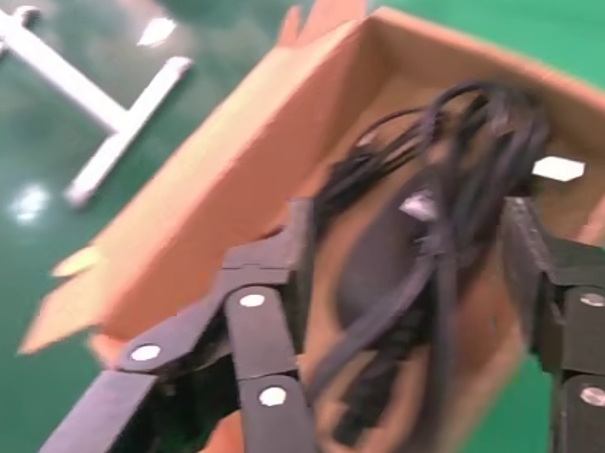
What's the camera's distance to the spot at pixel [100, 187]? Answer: 60.4 inches.
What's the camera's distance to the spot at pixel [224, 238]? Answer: 14.0 inches.
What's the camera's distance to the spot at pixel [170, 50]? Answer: 66.9 inches.
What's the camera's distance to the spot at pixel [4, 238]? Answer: 62.4 inches.
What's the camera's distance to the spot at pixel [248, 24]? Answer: 63.9 inches.
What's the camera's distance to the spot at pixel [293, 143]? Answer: 14.1 inches.
